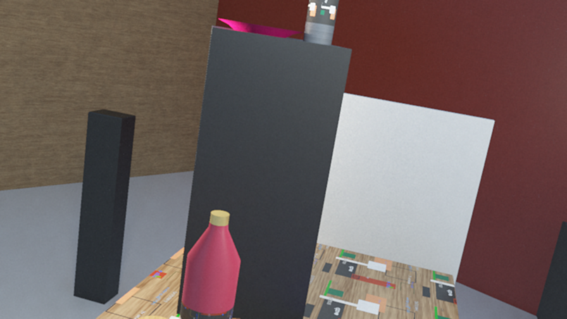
Q1. How much distance separates the camera from the plate at (261, 29)? Measure in centimeters. Leave out the unit.
A1. 114

Q2. Determine whether the point at (267, 197) is located at a distance greater than 60 cm from the camera.
A2. yes

Q3. please estimate depth for the bottle at (211, 273)
Measure in centimeters. Leave out the unit.
A3. 89

Q4. From where this photo was taken, how far away is the point at (255, 264)? Measure in centimeters. Leave out the unit.
A4. 119

Q5. Camera-wise, the point at (318, 285) or the point at (238, 214), which is closer?
A5. point at (238, 214)

Q6. If I'm looking through this camera, how far away is the point at (304, 300)? Measure in centimeters. Leave out the unit.
A6. 122

Q7. which of the point at (96, 131) and the point at (362, 104) does the camera see from farther away
A7. point at (96, 131)

Q8. Compute the norm of the vector from the point at (255, 264) to the bottle at (211, 273). Measure in centimeters. Leave out the unit.
A8. 30

